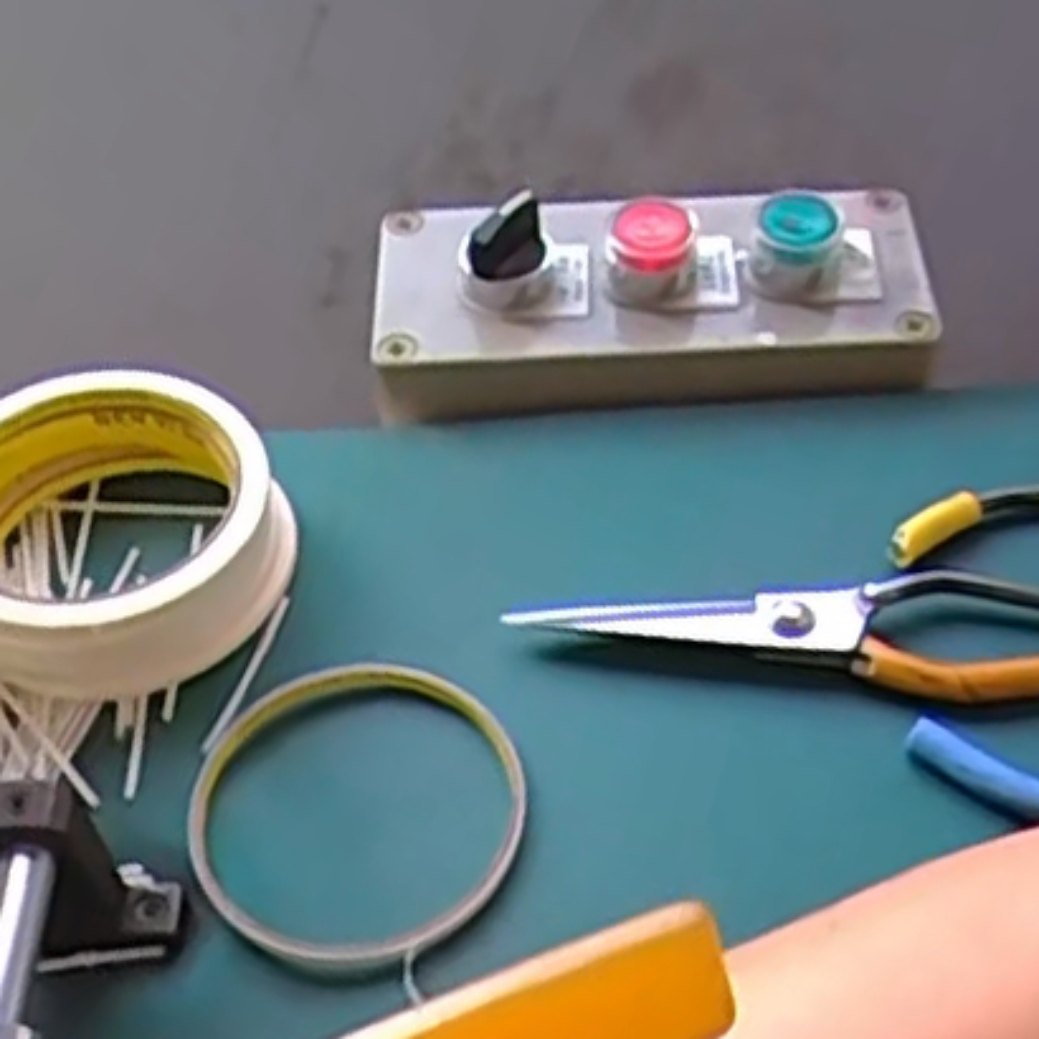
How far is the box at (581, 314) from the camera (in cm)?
48.7
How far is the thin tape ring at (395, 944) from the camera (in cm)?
38.3
